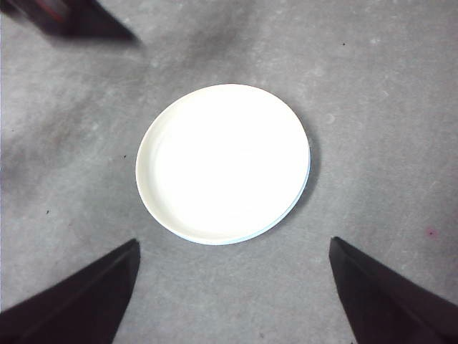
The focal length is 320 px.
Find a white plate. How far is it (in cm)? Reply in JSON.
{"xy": [223, 166], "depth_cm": 40.0}
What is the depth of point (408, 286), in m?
0.085
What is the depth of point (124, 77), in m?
0.517
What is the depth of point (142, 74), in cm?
51.3
